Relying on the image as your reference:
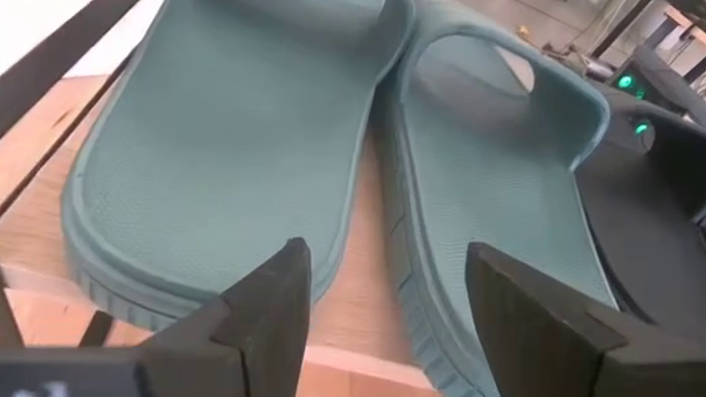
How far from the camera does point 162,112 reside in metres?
0.14

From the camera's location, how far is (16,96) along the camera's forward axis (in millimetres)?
103

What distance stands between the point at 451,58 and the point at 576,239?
0.13 meters

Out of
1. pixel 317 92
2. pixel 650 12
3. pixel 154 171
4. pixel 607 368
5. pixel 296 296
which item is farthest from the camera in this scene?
pixel 650 12

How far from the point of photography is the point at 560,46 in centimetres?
399.7

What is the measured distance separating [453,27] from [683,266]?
0.15 meters

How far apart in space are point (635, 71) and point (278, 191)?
149.13 inches

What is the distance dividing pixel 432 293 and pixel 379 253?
3.4cm

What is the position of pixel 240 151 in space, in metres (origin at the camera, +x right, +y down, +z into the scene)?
(-0.038, -0.016, 0.145)

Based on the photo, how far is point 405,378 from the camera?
140 millimetres

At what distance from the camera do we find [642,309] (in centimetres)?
16.2

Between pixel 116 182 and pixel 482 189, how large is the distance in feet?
0.44

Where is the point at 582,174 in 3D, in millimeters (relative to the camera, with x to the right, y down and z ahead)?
(116, -12, 222)

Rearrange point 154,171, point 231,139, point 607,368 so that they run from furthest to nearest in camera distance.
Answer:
point 231,139
point 154,171
point 607,368

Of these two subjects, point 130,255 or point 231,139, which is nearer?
point 130,255

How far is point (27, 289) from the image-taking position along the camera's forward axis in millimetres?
112

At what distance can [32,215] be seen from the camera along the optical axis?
11.8 centimetres

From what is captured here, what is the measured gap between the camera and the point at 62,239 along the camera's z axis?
0.12 m

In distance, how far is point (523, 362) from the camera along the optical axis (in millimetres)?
81

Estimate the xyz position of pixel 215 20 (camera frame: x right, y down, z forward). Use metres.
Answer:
(-0.058, -0.075, 0.183)

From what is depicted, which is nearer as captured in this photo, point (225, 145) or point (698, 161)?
point (225, 145)

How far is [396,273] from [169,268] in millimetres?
75

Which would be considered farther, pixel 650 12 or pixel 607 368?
pixel 650 12
